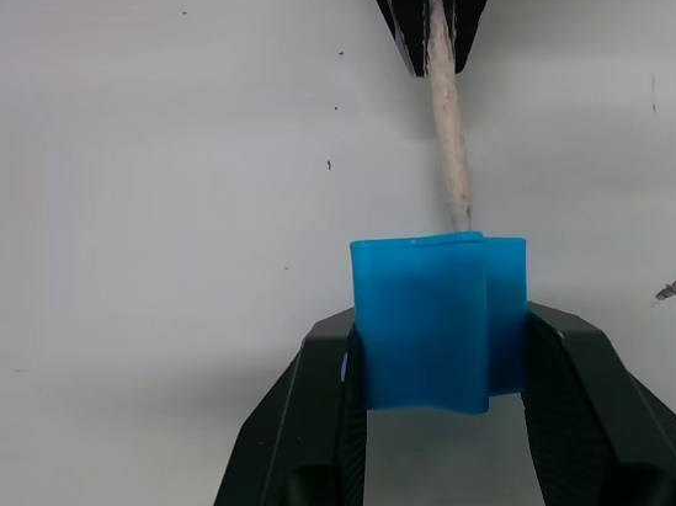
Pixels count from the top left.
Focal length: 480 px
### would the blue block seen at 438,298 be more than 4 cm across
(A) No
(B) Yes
(A)

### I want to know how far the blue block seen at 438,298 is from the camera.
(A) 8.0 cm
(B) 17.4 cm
(A)

